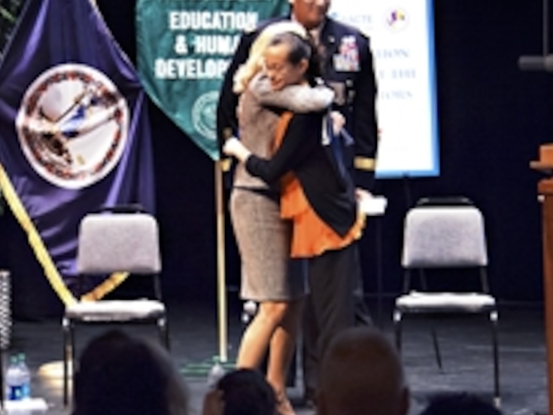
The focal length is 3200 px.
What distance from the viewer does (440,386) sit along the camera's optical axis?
48.0ft

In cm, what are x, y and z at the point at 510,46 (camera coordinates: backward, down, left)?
(-1916, -96, -140)

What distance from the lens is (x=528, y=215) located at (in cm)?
1938

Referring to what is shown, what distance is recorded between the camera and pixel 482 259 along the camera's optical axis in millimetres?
14031

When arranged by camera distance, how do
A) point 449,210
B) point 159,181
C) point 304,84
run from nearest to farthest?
1. point 304,84
2. point 449,210
3. point 159,181

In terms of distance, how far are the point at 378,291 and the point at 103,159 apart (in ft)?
10.7

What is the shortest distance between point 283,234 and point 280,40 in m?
0.83

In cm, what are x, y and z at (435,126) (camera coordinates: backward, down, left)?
(-1667, -42, -83)

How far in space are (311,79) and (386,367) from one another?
649 cm

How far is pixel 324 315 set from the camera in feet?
41.5

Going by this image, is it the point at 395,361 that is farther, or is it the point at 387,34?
the point at 387,34

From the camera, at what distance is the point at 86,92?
16.2 metres

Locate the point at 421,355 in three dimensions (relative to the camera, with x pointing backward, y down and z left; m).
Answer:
(-16.33, 0.75, -0.74)

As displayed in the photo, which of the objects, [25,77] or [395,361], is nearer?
[395,361]

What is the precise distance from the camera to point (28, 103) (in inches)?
637

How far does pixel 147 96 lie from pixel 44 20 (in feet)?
6.96

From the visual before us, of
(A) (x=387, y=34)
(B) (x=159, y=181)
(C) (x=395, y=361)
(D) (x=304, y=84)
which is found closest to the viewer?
(C) (x=395, y=361)

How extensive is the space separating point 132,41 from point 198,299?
5.64 ft

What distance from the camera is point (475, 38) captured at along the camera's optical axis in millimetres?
19237

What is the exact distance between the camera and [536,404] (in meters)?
13.7

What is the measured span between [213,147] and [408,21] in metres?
1.72

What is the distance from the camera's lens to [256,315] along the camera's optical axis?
495 inches

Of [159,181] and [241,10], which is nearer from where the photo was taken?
[241,10]
